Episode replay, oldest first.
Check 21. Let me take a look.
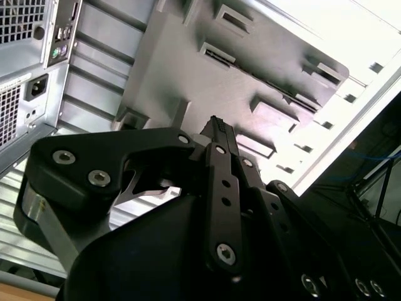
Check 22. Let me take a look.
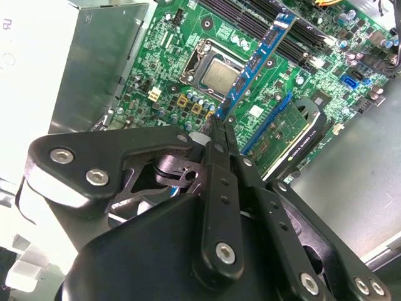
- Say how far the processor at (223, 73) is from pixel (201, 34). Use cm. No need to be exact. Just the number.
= 4
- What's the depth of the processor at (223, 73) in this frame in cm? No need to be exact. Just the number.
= 26
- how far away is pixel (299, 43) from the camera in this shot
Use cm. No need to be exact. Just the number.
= 24
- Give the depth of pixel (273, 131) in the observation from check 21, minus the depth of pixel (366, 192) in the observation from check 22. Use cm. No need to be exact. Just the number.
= 8
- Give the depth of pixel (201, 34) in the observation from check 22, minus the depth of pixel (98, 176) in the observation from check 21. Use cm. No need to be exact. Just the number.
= 17
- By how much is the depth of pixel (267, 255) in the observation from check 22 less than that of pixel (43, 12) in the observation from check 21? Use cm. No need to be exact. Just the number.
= 12
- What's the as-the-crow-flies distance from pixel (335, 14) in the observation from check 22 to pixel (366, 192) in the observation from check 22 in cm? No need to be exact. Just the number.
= 17
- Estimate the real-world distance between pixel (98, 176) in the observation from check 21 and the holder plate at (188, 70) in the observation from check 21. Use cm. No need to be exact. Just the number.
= 22
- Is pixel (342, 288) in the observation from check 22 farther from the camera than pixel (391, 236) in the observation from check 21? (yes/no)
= no
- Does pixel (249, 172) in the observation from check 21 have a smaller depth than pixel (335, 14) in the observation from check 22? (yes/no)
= yes
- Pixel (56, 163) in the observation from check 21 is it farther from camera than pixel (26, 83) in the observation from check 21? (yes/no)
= no
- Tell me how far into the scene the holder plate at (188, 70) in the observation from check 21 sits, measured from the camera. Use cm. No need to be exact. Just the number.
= 28
